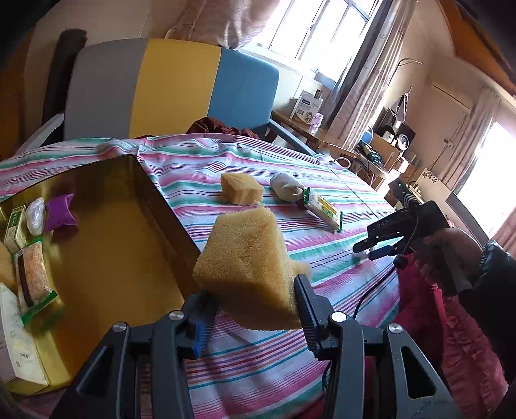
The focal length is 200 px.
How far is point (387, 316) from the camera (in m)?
0.27
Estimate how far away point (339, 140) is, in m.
1.54
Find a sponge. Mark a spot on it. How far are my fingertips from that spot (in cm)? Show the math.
Where the fingertips would meet: pixel (255, 277), depth ≈ 13.1 cm
Sponge: pixel (241, 188), depth ≈ 33.1 cm
Forward = object depth - fingertip depth = 33.1 - 13.1 = 20.0 cm
Right of the fingertips ≈ -2.5 cm
Down from the fingertips ≈ -9.7 cm
Distance = sqrt(forward^2 + right^2 + down^2) = sqrt(20.0^2 + (-2.5)^2 + (-9.7)^2) = 22.4 cm
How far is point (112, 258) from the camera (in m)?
0.19
